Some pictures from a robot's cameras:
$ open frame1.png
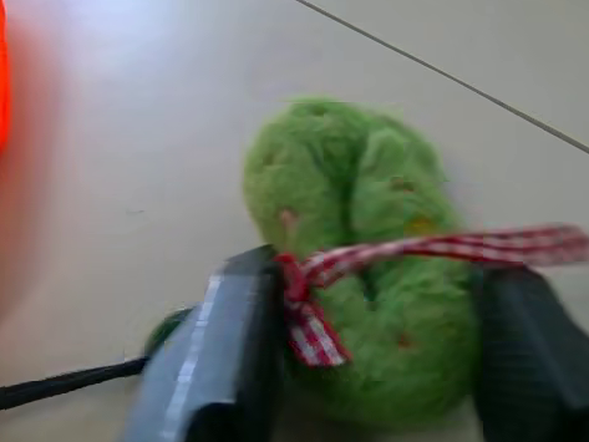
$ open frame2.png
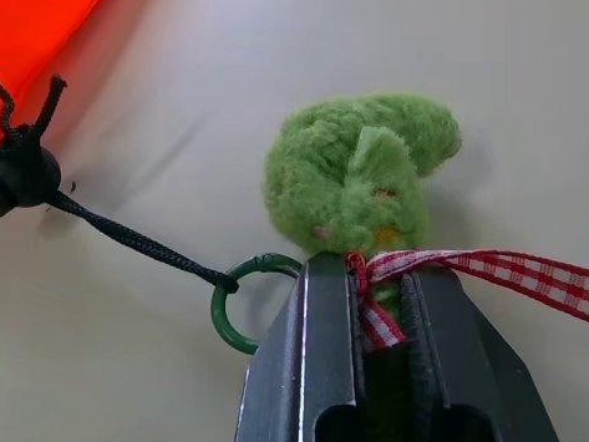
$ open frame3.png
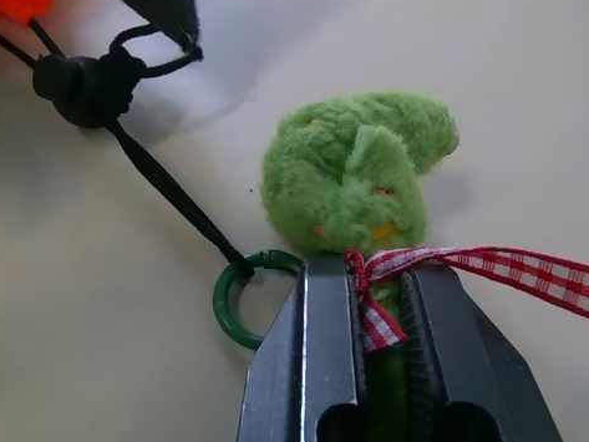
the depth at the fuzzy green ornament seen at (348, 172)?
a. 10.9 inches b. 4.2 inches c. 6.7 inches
b. 4.2 inches
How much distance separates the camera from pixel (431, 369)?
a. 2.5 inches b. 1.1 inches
a. 2.5 inches
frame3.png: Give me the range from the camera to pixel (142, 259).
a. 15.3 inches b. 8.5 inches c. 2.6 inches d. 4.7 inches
d. 4.7 inches
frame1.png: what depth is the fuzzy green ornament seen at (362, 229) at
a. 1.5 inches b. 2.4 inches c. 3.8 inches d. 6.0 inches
c. 3.8 inches
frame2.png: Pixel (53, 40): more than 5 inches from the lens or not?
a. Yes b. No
a. Yes
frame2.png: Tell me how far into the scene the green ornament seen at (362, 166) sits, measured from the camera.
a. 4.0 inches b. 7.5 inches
a. 4.0 inches
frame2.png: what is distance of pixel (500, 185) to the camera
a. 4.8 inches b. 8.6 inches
a. 4.8 inches
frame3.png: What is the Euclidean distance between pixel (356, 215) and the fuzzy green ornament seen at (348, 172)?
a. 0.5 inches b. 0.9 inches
a. 0.5 inches
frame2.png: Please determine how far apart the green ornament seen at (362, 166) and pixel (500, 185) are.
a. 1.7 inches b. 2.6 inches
a. 1.7 inches
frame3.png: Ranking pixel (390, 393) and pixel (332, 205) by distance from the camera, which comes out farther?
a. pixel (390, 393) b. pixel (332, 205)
b. pixel (332, 205)
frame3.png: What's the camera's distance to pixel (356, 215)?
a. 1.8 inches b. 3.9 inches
b. 3.9 inches
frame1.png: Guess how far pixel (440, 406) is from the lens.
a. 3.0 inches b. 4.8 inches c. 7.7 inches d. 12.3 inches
a. 3.0 inches
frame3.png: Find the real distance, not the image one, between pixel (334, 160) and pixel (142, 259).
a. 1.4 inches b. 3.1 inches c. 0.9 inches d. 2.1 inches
d. 2.1 inches
